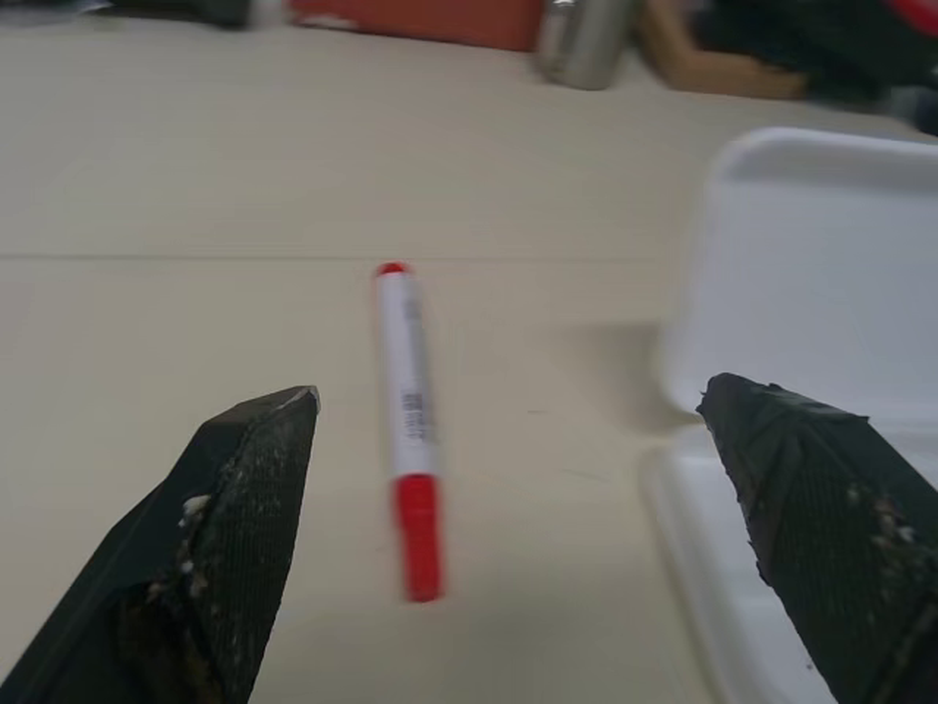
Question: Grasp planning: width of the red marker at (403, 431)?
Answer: roughly 1.6 cm

